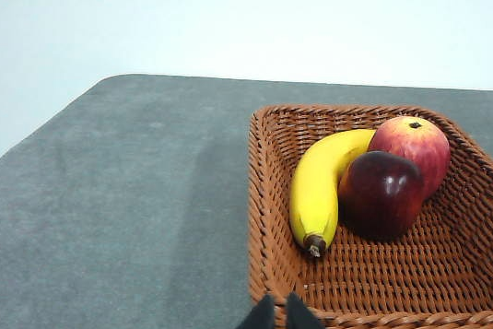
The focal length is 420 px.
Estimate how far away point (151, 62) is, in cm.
68.6
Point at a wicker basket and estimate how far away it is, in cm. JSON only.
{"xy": [469, 288], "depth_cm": 28.6}
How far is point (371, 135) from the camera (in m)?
0.398
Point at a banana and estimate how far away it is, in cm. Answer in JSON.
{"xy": [322, 166], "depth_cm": 33.9}
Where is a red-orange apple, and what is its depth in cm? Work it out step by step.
Pixel: (414, 138)
Opposite edges: (384, 121), (444, 174)
Apparent size = √((444 - 384)² + (174 - 121)²) = 80 px
Real size ≈ 6.7 cm
Depth = focal length · real size / apparent size = 420 · 6.7 / 80 = 35.2 cm
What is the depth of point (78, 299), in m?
0.275
